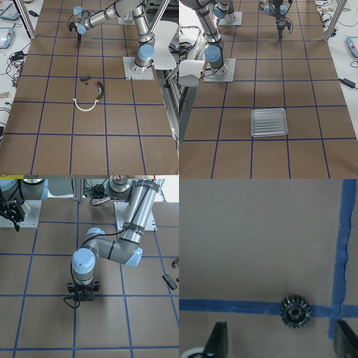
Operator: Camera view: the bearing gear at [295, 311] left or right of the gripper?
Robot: right
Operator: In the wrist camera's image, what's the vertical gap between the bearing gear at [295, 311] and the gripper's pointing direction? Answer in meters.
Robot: up 0.014 m
